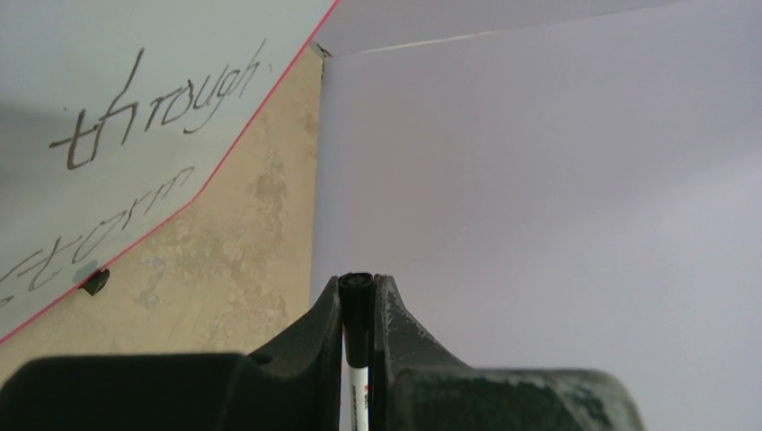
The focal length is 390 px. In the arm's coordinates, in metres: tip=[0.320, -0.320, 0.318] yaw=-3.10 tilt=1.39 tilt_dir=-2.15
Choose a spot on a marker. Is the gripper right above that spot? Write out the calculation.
Marker: at (356, 283)
Going straight down, the gripper lands at: (26, 275)
Offset right in the picture ≈ -0.017 m, after correcting for the viewing angle (in raw pixels, the point is right of the landing spot)
Offset up in the picture ≈ 0.002 m
Picture right, in the arm's axes = (cos(yaw), sin(yaw)) = (cos(-3.10), sin(-3.10)) = (-0.999, -0.042)
Picture up, in the arm's axes = (-sin(yaw), cos(yaw)) = (0.042, -0.999)
Move = offset right × picture right + offset up × picture up = -0.017 × (-0.999, -0.042) + 0.002 × (0.042, -0.999) = (0.017, -0.001) m
Goal = tip + move = (0.320, -0.320) + (0.017, -0.001) = (0.337, -0.321) m
Length of the move = √(0.017² + (-0.001)²) = 0.017 m
Lined up (within 0.02 m)? 0.017 < 0.02, so yes
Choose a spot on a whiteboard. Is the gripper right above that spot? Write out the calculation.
Whiteboard: at (138, 81)
Going straight down, the gripper lands at: (26, 275)
Offset right in the picture ≈ -0.031 m, after correcting for the viewing angle (in raw pixels, the point is right of the landing spot)
Offset up in the picture ≈ 0.079 m
Picture right, in the arm's axes = (cos(yaw), sin(yaw)) = (cos(-3.10), sin(-3.10)) = (-0.999, -0.042)
Picture up, in the arm's axes = (-sin(yaw), cos(yaw)) = (0.042, -0.999)
Move = offset right × picture right + offset up × picture up = -0.031 × (-0.999, -0.042) + 0.079 × (0.042, -0.999) = (0.034, -0.078) m
Goal = tip + move = (0.320, -0.320) + (0.034, -0.078) = (0.354, -0.398) m
Length of the move = √(0.034² + (-0.078)²) = 0.085 m
Lined up (within 0.02 m)? 0.085 ≥ 0.02, so no
